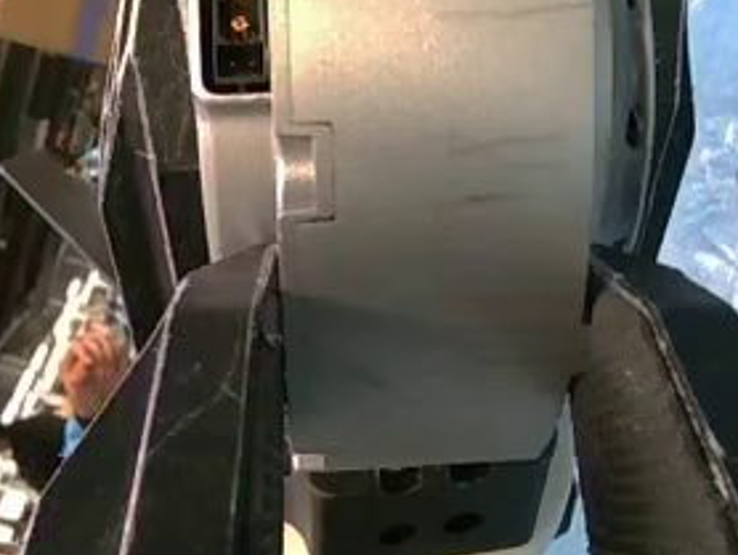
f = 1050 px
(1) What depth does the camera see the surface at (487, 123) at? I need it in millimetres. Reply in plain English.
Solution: The range from the camera to the surface at (487, 123) is 82 millimetres.
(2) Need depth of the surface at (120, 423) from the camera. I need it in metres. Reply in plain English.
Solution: The estimated depth of the surface at (120, 423) from the camera is 0.071 metres.
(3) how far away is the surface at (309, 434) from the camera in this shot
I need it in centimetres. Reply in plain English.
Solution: Measured from the camera, the surface at (309, 434) is 10.1 centimetres away.
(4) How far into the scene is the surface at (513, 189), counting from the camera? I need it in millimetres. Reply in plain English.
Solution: From the viewpoint of this photo, the surface at (513, 189) is 83 millimetres away.
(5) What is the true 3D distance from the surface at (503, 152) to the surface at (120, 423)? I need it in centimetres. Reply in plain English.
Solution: In the real scene, the surface at (503, 152) and the surface at (120, 423) are separated by 3.5 centimetres, point to point.
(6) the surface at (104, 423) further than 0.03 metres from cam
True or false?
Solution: True
